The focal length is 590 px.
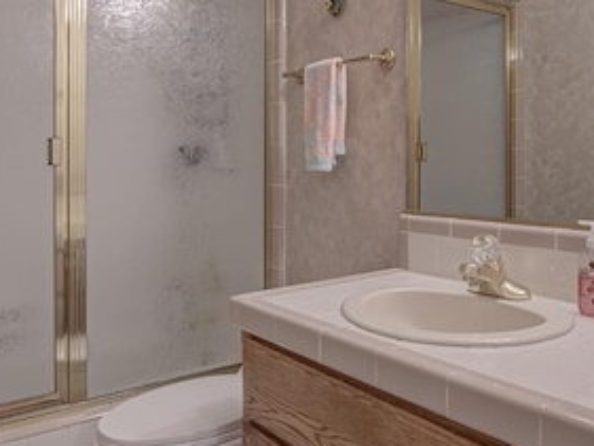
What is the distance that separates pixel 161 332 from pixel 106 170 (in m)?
0.58

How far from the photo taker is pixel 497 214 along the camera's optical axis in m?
1.39

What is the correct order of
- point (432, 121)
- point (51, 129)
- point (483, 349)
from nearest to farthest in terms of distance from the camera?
point (483, 349)
point (432, 121)
point (51, 129)

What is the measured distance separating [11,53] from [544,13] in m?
1.49

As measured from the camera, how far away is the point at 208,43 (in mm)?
2066

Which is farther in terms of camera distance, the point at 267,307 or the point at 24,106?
the point at 24,106

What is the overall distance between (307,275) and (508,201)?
2.88ft

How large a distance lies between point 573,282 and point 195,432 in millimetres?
971

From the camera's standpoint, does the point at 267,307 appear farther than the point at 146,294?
No

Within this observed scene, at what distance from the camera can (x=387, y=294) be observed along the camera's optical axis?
1.32 meters

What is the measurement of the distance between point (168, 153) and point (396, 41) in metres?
0.88

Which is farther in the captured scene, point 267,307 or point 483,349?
point 267,307

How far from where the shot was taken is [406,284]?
4.72 ft

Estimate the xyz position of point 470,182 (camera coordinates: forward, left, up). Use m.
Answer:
(1.46, -0.44, 0.10)

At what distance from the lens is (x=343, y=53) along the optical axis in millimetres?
1827

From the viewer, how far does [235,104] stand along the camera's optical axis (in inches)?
84.6

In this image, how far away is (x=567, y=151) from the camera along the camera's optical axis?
48.9 inches

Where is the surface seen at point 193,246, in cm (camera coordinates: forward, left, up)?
(213, 35, -7)

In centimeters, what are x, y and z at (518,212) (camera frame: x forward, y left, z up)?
(134, -51, 3)

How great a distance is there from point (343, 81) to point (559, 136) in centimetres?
71

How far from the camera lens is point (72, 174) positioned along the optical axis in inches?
74.0

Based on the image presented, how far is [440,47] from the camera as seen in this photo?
150cm

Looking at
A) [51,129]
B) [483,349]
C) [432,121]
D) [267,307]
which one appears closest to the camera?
[483,349]
